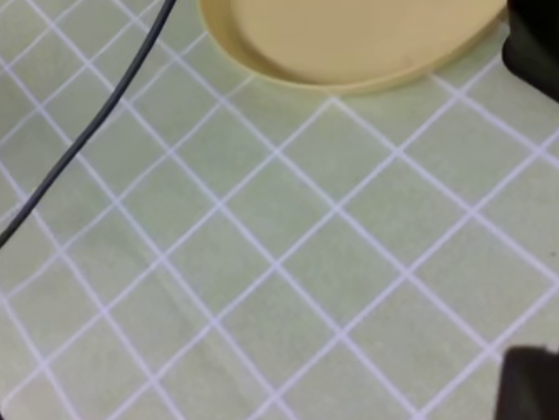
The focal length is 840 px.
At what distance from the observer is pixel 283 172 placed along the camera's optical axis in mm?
400

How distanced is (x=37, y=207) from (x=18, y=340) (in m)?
0.07

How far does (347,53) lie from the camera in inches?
16.36

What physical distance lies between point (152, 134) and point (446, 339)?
7.21 inches

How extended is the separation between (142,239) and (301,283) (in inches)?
3.40

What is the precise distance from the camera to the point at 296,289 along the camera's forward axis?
375 millimetres

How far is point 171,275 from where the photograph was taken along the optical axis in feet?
1.30

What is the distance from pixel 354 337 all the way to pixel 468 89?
0.12 m

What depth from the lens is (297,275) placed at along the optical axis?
1.239 ft

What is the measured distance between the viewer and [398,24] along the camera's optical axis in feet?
1.36

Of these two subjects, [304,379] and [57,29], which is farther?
[57,29]

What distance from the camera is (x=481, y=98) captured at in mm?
384

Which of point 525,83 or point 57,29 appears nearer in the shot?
point 525,83

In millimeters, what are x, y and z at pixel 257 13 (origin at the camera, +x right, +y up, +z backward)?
(-12, 104, -443)

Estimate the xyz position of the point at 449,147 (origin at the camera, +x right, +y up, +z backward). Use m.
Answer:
(0.075, 0.028, -0.380)

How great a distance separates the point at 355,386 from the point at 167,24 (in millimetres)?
227

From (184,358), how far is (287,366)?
0.161 feet

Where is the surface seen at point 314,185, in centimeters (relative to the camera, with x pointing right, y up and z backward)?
(1.6, 1.1, -39.3)

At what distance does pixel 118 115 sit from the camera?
17.56 inches

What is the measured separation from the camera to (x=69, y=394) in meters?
0.39
